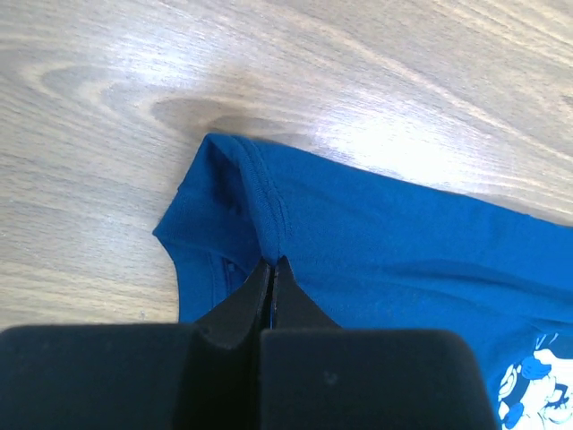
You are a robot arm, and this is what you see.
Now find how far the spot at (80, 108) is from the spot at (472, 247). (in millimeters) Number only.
223

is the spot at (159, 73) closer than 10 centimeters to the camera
Nope

